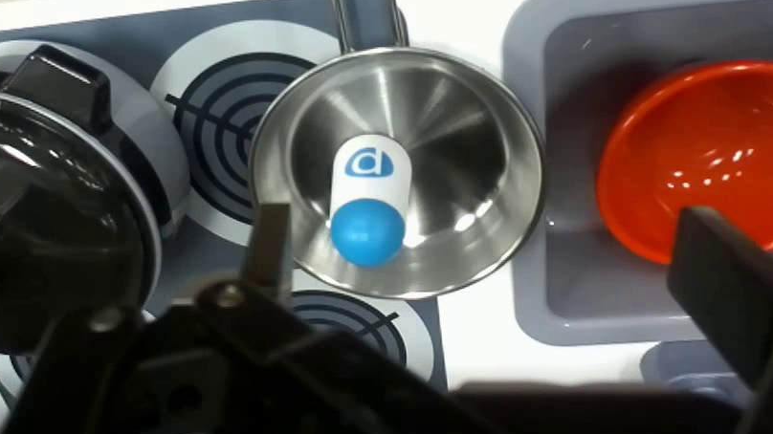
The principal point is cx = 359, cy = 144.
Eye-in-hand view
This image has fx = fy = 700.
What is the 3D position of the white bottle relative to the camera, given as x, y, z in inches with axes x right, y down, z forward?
(0.2, 0.8, 10.4)
